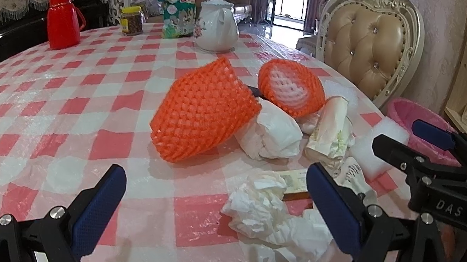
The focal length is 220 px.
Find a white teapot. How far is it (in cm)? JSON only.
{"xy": [217, 25], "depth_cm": 54.0}
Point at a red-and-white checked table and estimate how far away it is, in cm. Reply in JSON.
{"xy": [40, 127], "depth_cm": 27.8}
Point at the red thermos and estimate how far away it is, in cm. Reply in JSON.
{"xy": [63, 19], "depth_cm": 61.1}
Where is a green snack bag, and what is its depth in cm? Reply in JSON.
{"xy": [178, 8], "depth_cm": 67.5}
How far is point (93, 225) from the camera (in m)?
0.07
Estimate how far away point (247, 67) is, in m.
0.52
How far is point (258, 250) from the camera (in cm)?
15.5
